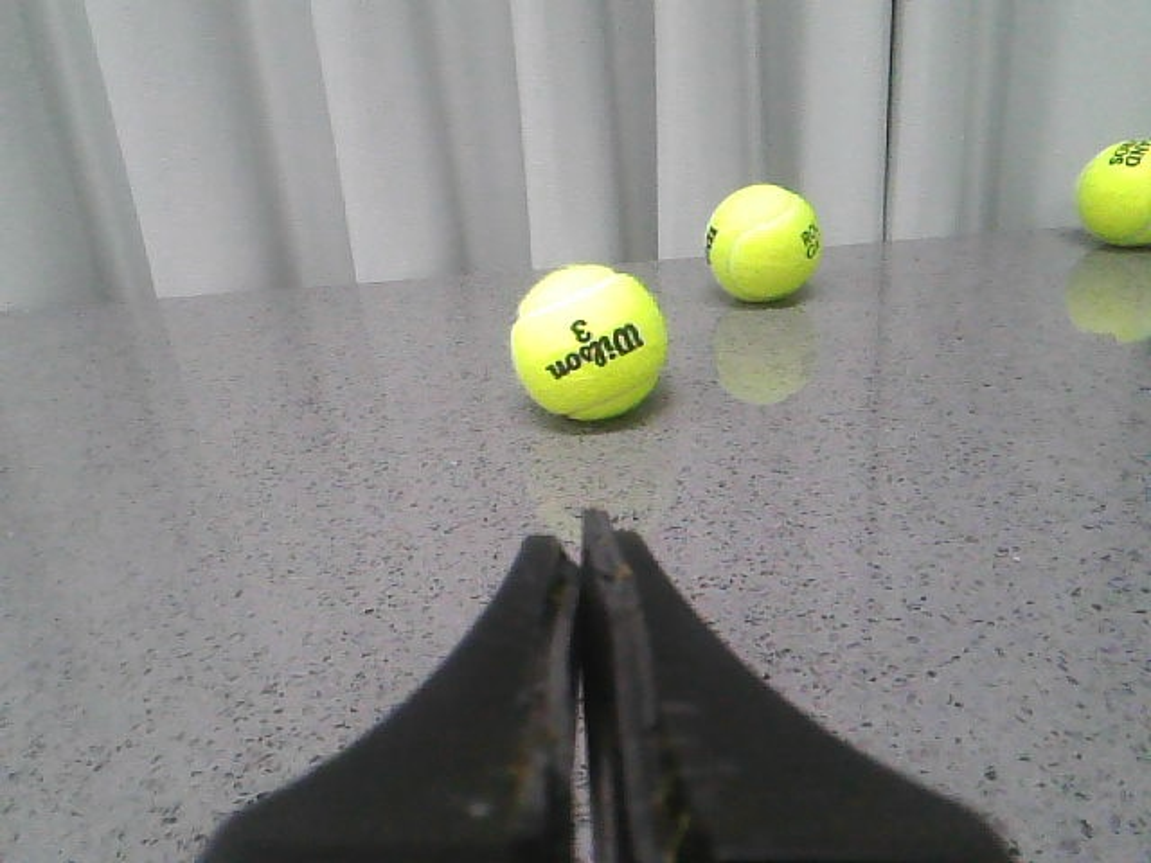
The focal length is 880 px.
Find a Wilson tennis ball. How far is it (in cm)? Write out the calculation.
Position in the image: (1112, 189)
Opposite edges: (1113, 146), (1113, 243)
Size in the image = 243 − 146 = 97 px
Real size ≈ 6.0 cm
Depth = focal length × real size / size in the image = 880 × 6.0 / 97 = 54.4 cm
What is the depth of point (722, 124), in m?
0.624
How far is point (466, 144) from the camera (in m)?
0.653
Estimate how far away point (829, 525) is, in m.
0.300
